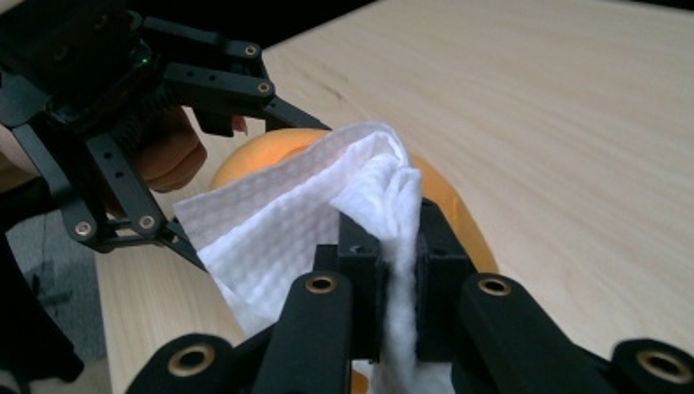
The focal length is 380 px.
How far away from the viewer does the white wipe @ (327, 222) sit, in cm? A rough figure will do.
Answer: 12 centimetres
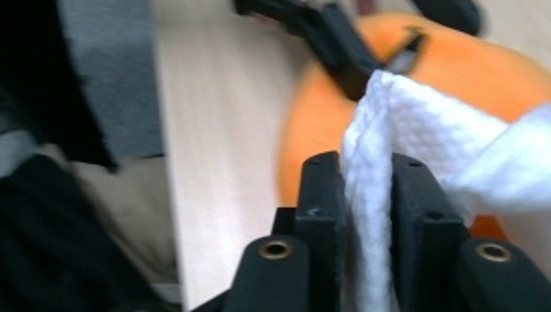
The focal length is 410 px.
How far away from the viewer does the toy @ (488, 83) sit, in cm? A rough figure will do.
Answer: 13 centimetres
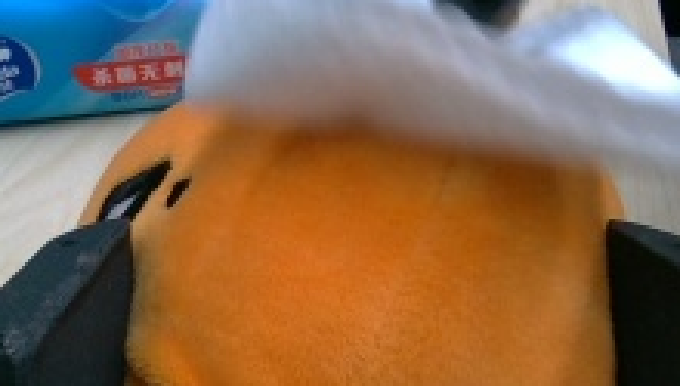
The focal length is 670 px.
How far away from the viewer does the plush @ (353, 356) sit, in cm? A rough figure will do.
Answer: 7 centimetres
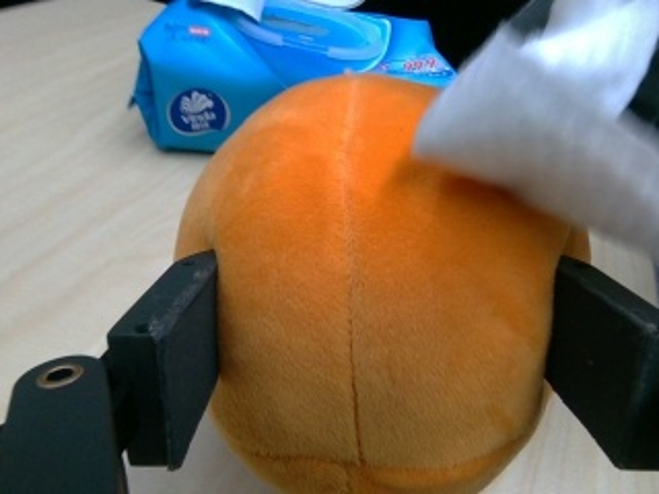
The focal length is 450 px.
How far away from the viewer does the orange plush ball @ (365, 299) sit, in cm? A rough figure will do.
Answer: 7 centimetres
